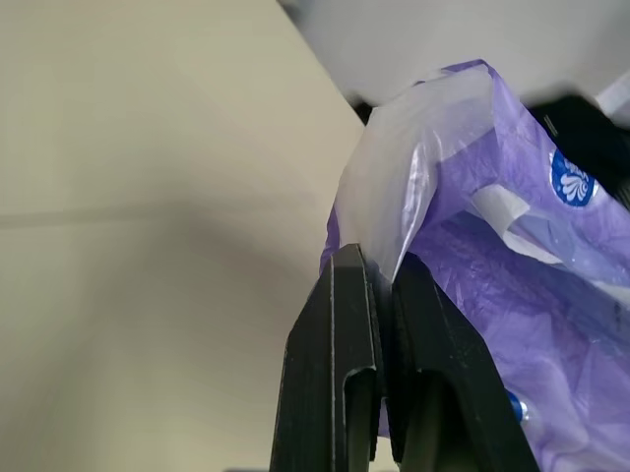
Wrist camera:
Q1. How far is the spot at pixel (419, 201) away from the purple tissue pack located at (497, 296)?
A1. About 6.4 centimeters.

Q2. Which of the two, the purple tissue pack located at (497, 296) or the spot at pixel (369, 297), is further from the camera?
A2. The purple tissue pack located at (497, 296).

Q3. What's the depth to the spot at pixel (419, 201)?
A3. About 7.5 centimeters.

